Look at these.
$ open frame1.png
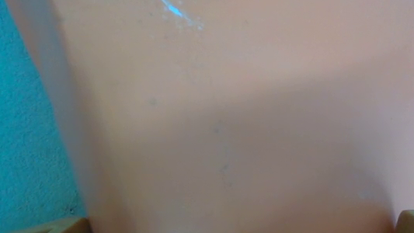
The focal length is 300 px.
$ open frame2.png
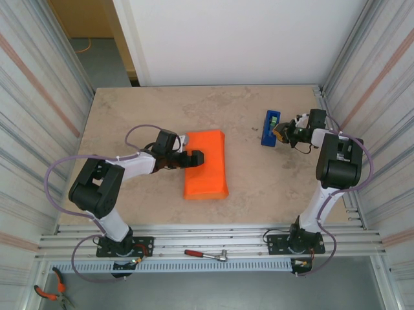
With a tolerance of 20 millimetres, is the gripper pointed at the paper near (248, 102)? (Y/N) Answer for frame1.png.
N.
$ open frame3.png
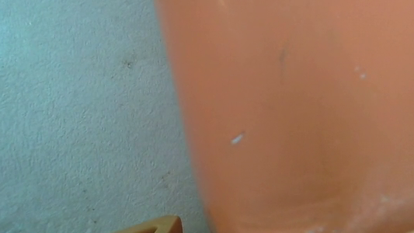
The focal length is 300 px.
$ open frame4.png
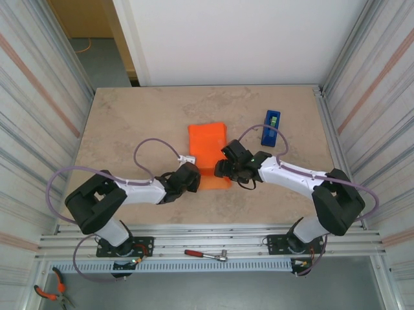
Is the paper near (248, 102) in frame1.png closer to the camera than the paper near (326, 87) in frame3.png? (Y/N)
Y.
